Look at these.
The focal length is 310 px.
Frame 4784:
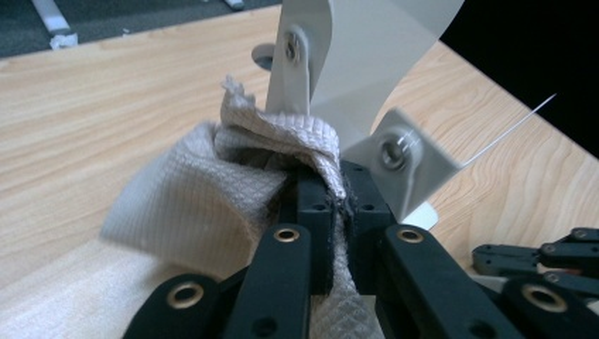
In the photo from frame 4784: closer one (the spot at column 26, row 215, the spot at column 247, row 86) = the spot at column 26, row 215
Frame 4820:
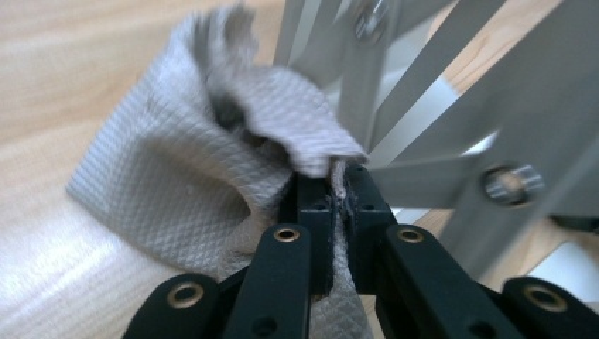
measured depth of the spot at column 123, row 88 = 6 in
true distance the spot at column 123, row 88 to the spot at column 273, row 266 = 5 in
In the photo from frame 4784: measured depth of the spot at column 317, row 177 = 4 in
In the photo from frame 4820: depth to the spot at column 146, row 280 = 5 in
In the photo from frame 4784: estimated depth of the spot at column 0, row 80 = 9 in
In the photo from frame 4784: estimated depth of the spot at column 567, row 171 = 13 in
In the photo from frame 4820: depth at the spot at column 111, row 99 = 6 in
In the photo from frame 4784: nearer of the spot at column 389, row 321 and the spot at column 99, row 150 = the spot at column 389, row 321
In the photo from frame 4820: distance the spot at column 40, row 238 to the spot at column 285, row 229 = 4 in
